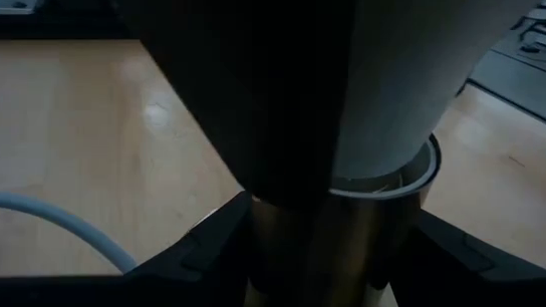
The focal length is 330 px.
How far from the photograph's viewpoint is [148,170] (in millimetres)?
158

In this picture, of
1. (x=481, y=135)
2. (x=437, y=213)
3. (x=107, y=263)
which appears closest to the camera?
(x=107, y=263)

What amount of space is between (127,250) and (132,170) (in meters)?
0.045

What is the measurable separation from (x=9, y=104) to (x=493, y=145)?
308mm

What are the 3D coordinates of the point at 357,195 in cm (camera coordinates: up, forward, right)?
(-0.8, 6.1, 1.6)

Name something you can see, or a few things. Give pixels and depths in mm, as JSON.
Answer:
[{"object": "socket stem", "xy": [364, 247], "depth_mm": 69}]

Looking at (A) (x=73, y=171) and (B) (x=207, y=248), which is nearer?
(B) (x=207, y=248)

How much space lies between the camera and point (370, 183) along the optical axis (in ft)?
0.216

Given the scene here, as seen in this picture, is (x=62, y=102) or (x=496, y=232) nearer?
(x=496, y=232)

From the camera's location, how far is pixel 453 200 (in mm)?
165

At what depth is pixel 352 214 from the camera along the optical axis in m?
0.063

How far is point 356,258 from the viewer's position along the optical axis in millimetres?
71

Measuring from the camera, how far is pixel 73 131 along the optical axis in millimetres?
177

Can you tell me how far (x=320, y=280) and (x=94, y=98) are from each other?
0.636ft

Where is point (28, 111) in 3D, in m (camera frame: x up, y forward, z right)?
(0.024, 0.190, -0.140)

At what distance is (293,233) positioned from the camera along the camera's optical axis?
0.069 meters

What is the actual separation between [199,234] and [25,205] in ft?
0.331

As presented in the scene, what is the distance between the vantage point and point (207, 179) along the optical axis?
15.9cm
